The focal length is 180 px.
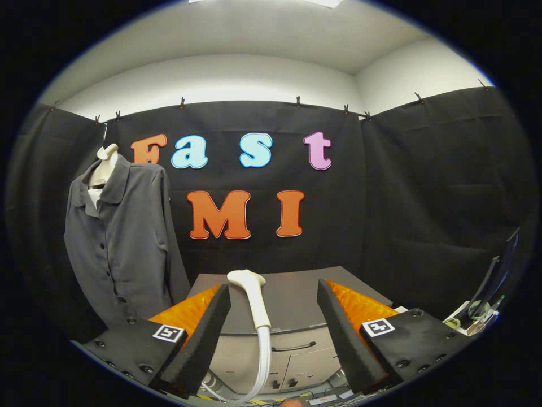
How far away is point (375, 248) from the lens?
112.6cm

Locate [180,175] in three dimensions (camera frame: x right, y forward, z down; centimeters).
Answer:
(-56.5, 105.7, -20.6)

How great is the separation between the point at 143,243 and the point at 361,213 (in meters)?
1.296

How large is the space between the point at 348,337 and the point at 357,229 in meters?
1.314

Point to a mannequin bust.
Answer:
(106, 161)

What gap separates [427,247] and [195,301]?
3.717 feet

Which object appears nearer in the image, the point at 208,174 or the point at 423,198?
the point at 423,198

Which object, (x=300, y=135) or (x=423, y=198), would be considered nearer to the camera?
(x=423, y=198)

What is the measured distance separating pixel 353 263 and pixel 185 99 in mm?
1993

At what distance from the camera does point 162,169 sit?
1.445ft

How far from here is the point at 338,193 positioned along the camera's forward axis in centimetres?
121.0

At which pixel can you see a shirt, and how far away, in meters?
[123,243], 0.379 meters

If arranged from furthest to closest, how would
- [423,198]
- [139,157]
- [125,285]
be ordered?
1. [139,157]
2. [423,198]
3. [125,285]

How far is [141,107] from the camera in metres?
1.078

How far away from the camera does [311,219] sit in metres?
1.200

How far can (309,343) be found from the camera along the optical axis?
27.6cm

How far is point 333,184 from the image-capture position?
1.205 metres

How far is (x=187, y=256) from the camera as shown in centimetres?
110.8

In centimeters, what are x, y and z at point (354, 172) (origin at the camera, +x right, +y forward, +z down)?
(59.3, 121.4, -26.2)
